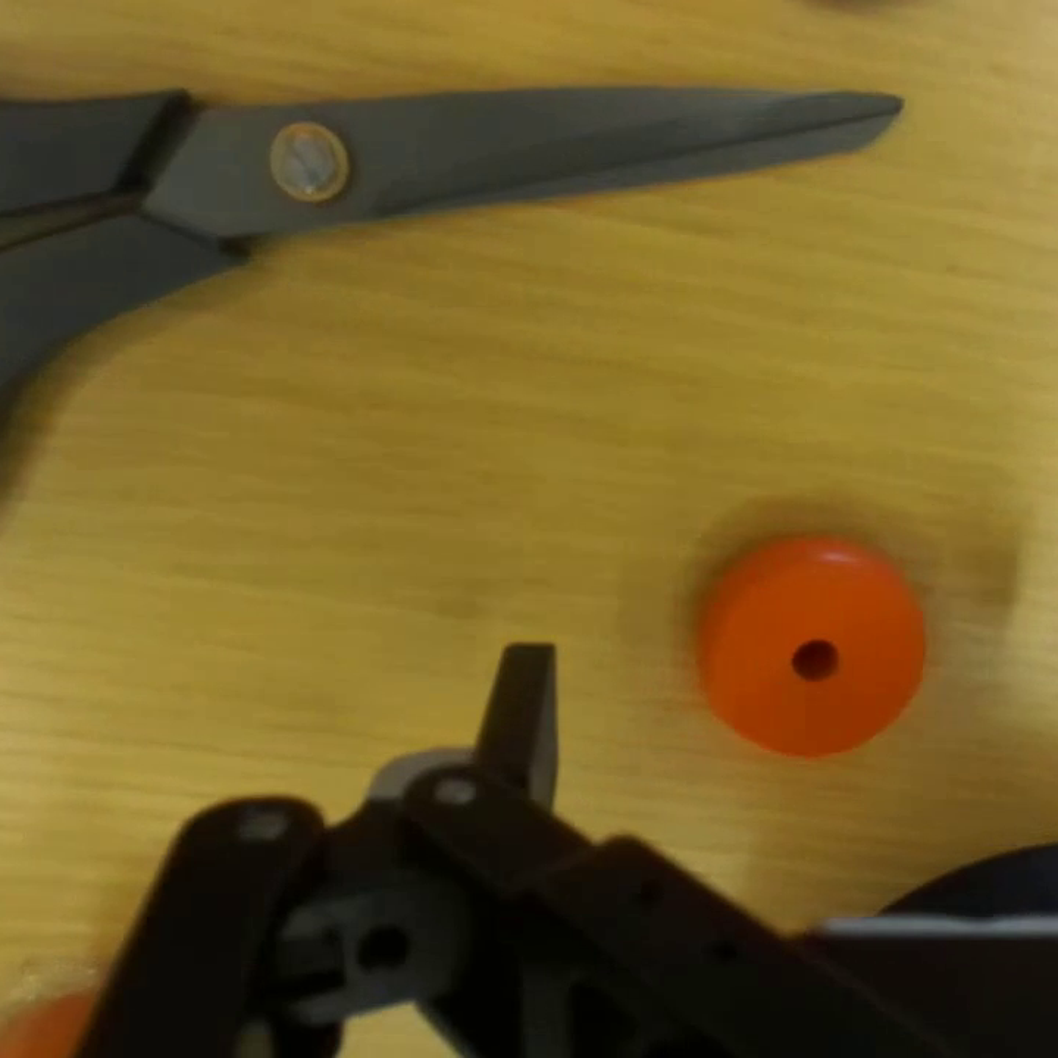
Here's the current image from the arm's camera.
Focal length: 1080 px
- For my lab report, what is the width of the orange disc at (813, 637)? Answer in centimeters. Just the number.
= 3.6
